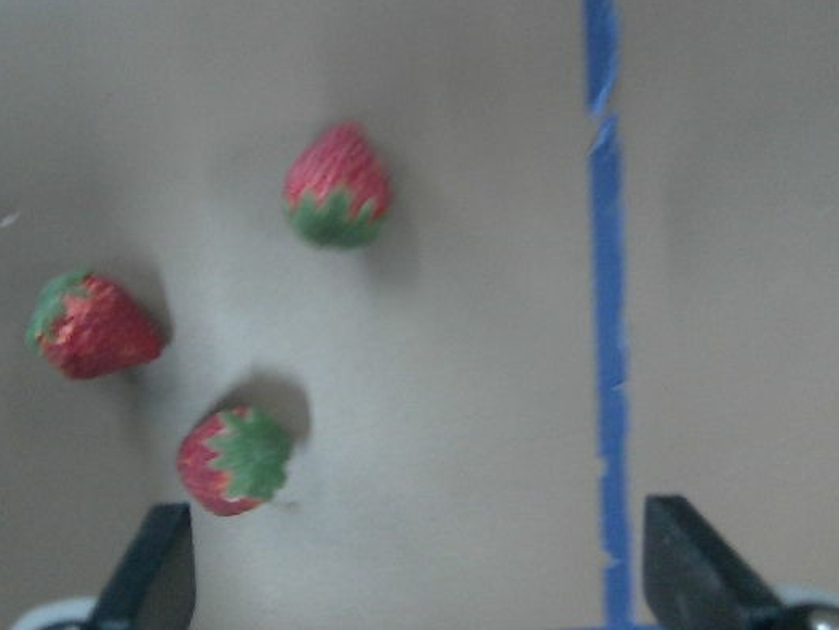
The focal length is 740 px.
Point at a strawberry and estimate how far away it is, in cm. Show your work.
Position in the image: (90, 330)
Opposite edges: (42, 291), (136, 365)
Size in the image = sqrt((136 - 42)^2 + (365 - 291)^2) = 120 px
True size ≈ 3.6 cm
Distance = focal length * true size / size in the image = 740 * 3.6 / 120 = 22.2 cm
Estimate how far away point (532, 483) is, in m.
0.242
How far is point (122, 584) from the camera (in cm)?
11.5
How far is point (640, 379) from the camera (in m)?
0.235
